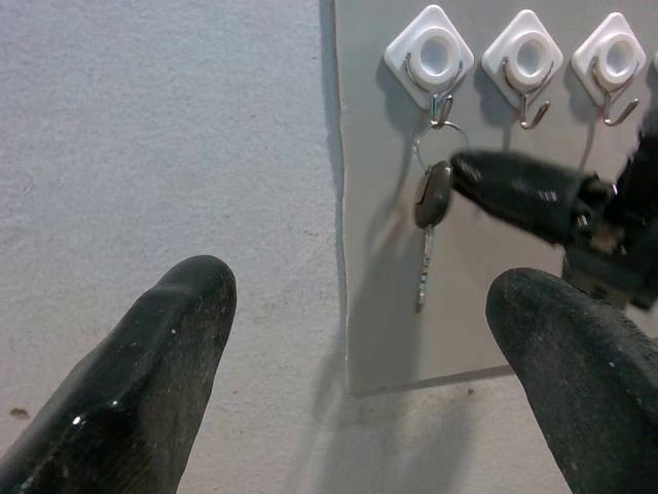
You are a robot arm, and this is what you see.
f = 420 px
Looking through the camera, the dark-headed key near column 432, row 197 is about 214 mm away.
The distance between the camera and point column 60, row 368 comes out to 228 mm.
Along the camera's viewing axis, point column 169, row 174 is 217 mm out.
In camera coordinates, point column 390, row 468 has a depth of 305 mm.
